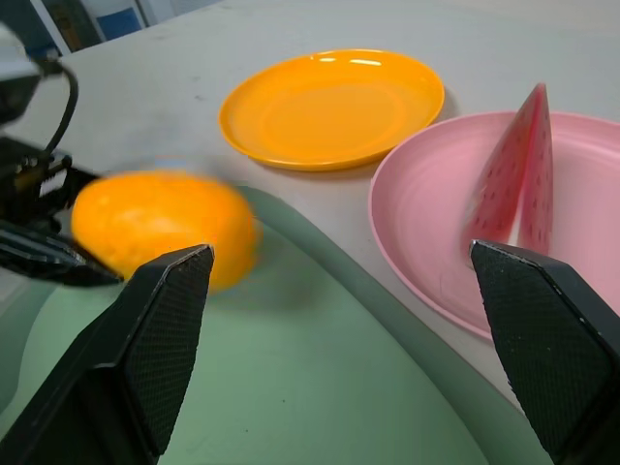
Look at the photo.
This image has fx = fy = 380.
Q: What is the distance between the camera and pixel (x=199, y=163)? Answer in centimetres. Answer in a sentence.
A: Measured from the camera, pixel (x=199, y=163) is 33.5cm away.
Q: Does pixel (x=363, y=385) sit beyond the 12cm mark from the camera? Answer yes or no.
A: yes
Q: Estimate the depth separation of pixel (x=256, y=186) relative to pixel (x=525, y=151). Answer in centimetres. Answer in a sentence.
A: From the camera, pixel (x=256, y=186) is more distant than pixel (x=525, y=151) by 9.7cm.
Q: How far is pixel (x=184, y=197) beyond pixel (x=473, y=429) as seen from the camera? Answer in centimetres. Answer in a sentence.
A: How much farther pixel (x=184, y=197) is than pixel (x=473, y=429) from the camera: 3.2cm.
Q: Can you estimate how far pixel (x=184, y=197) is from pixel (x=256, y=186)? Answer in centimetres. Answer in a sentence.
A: The segment joining pixel (x=256, y=186) and pixel (x=184, y=197) has a length of 11.2cm.
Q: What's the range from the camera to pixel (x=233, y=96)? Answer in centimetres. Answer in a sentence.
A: Pixel (x=233, y=96) is at a depth of 38.0cm.
